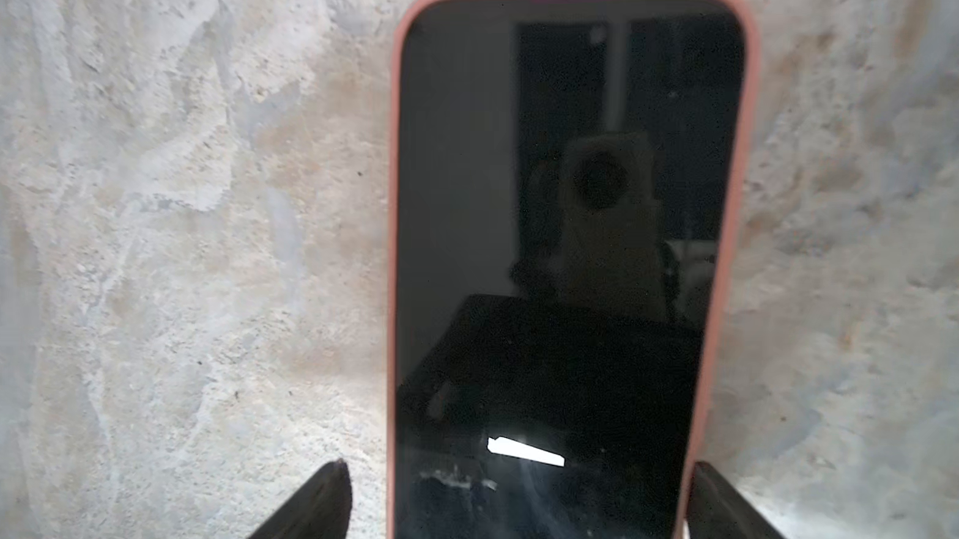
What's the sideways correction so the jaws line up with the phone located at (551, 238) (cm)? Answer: 1.1 cm to the right, more or less.
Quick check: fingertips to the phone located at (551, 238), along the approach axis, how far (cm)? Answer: About 1.9 cm along the axis.
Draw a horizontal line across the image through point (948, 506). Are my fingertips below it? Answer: No.
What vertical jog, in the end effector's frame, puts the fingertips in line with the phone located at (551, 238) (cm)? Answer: Shift 5.0 cm up.
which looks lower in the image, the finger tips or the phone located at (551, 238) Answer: The finger tips are lower in the image.
